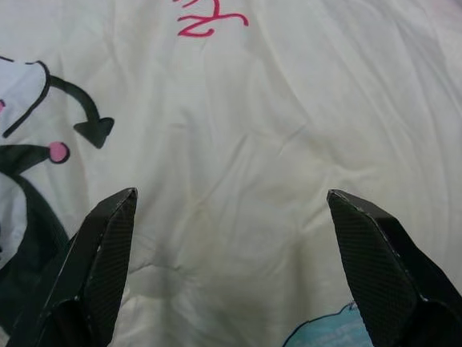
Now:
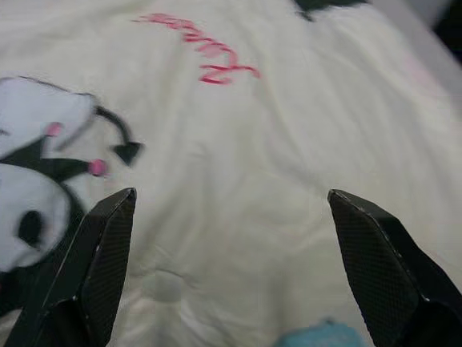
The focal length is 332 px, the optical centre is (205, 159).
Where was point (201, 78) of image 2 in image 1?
[180, 33]
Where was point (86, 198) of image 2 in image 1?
[48, 191]
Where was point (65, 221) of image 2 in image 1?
[25, 221]
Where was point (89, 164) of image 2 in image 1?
[46, 149]
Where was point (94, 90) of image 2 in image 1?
[46, 57]
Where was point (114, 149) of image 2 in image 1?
[76, 128]
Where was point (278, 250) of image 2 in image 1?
[286, 231]
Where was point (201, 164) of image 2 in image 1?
[186, 137]
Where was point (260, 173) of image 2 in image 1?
[259, 141]
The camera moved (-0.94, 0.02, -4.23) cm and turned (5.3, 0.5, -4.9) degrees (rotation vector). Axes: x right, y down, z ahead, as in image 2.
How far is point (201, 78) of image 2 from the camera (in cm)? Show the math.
Match in image 1: (180, 33)
Lens distortion: small
With the camera's turn undone = (180, 33) rotated by (-5.3, -0.5, 4.9) degrees = (187, 65)
Disparity in x = 187 - 201 = -14 px
Pixels from centre = 187 - 205 = -18 px
Depth = (focal length * move right - pixels from centre * move ahead) / disparity = (332 * (-0.94) - (-18) * (-4.23)) / (-14) = (-312.08 - 76.14) / (-14) = -388.22 / (-14) = 27.7 cm
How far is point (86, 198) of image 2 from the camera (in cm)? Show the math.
Match in image 1: (48, 191)
Lens distortion: small
With the camera's turn undone = (48, 191) rotated by (-5.3, -0.5, 4.9) degrees = (39, 209)
Disparity in x = 39 - 86 = -47 px
Pixels from centre = 39 - 205 = -166 px
Depth = (focal length * move right - pixels from centre * move ahead) / disparity = (332 * (-0.94) - (-166) * (-4.23)) / (-47) = (-312.08 - 702.18) / (-47) = -1014.26 / (-47) = 21.6 cm
